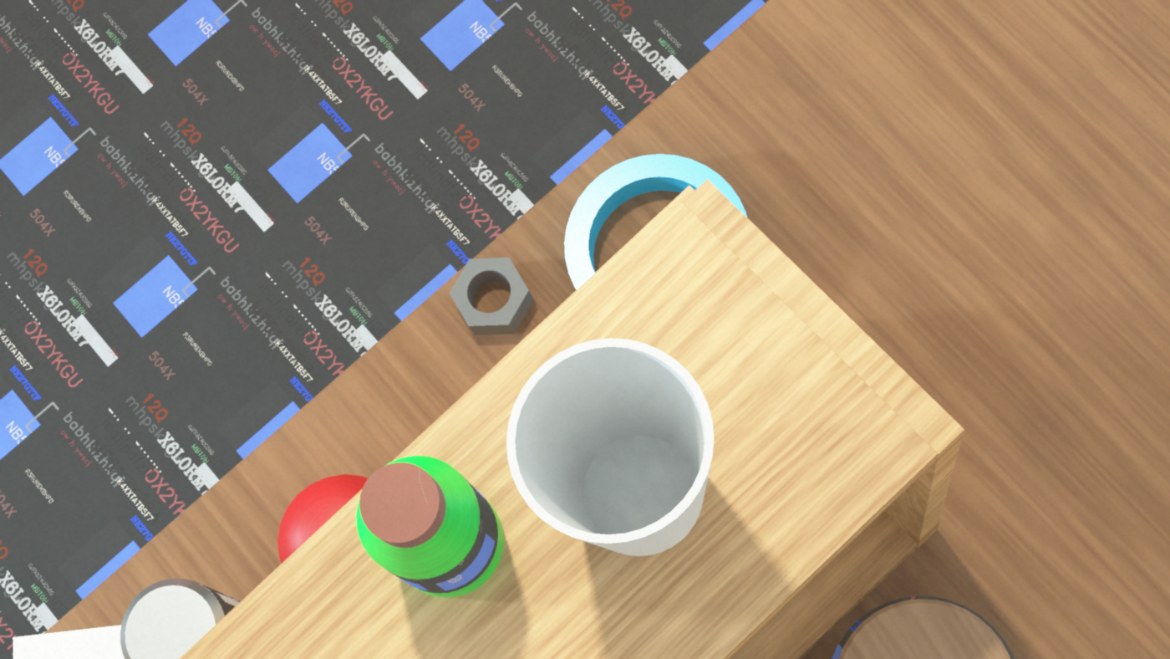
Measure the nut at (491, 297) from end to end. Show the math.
Actual size ~ 4.8 cm
Endpoints: (469, 259), (513, 333)
Apparent size = sqrt((513 - 469)**2 + (333 - 259)**2) = 86 px
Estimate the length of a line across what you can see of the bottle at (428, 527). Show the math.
Actual size ~ 4.5 cm
Endpoints: (387, 571), (471, 484)
Apparent size = sqrt((471 - 387)**2 + (571 - 484)**2) = 121 px
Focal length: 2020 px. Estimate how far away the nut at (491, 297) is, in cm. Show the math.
Depth = focal length * actual size / apparent size = 2020 * 4.8 / 86 = 112.7 cm
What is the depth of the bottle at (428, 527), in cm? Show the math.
Depth = focal length * actual size / apparent size = 2020 * 4.5 / 121 = 75.1 cm
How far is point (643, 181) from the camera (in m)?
1.119
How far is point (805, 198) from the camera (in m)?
1.126
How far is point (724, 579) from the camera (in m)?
0.818
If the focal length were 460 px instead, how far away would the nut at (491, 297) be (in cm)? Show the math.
Depth = focal length * actual size / apparent size = 460 * 4.8 / 86 = 25.7 cm
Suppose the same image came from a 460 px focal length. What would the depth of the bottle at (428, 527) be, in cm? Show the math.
Depth = focal length * actual size / apparent size = 460 * 4.5 / 121 = 17.1 cm
